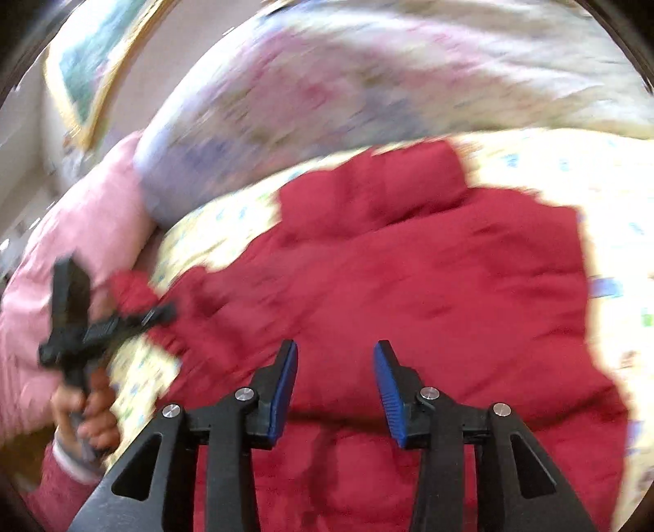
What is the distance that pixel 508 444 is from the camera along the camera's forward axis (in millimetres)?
48

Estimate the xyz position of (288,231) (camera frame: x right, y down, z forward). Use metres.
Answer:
(-0.057, -0.062, 0.335)

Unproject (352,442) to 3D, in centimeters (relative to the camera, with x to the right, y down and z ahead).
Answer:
(1.6, 12.4, 16.1)

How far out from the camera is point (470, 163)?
266 mm

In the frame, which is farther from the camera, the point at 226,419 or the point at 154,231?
the point at 154,231

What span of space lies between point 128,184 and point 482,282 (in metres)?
0.822

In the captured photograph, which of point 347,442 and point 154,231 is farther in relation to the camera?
point 154,231

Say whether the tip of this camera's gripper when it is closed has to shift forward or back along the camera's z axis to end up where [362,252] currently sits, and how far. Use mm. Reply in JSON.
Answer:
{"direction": "forward", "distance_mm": 122}

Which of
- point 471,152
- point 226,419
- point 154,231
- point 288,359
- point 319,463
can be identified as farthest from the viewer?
point 154,231

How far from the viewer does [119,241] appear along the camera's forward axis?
49.1 centimetres

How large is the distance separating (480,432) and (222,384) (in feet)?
0.755

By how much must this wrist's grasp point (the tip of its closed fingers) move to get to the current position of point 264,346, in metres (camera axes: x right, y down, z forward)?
(-0.065, 0.029, 0.101)

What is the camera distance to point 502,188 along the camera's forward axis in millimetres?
222

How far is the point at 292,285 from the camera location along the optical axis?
265mm

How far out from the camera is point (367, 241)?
258mm

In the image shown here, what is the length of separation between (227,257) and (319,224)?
9.42 inches

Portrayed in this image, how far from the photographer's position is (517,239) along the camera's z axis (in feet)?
0.583

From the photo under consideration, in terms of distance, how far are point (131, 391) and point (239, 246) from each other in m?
0.403

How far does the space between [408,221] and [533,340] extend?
16.9 cm

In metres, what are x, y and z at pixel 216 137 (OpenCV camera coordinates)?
(-0.220, -0.268, 0.393)

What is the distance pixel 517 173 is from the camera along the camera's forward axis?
230 mm

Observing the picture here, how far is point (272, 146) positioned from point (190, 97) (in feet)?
0.698

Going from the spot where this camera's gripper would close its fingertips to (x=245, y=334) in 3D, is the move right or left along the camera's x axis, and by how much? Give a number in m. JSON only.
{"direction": "left", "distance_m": 0.089}

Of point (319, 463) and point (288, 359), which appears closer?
point (288, 359)

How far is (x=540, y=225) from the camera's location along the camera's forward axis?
16.6cm

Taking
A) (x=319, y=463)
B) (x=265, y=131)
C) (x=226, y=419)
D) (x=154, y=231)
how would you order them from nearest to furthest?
1. (x=226, y=419)
2. (x=319, y=463)
3. (x=265, y=131)
4. (x=154, y=231)

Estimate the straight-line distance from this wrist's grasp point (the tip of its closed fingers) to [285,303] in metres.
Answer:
0.133
